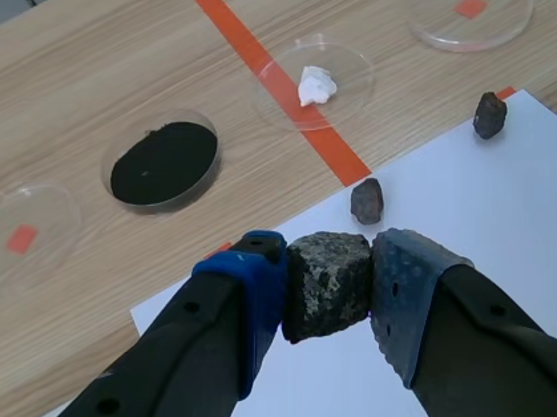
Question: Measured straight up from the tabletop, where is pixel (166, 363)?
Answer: Its height is 19.7 cm.

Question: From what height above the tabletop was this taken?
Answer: It's 27.5 cm up.

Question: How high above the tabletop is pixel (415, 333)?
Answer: Its height is 15.7 cm.

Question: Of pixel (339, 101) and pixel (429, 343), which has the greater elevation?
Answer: It's pixel (429, 343).

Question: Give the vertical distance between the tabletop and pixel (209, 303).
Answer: Its height is 18.5 cm.

